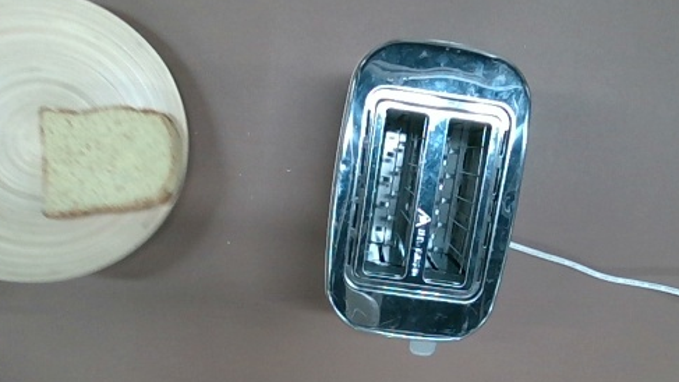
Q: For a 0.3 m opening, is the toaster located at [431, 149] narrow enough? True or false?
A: true
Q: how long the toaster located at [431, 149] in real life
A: 0.248 m
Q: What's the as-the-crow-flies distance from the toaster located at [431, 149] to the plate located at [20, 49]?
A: 0.455 m
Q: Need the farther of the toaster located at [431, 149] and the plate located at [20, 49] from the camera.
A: the plate
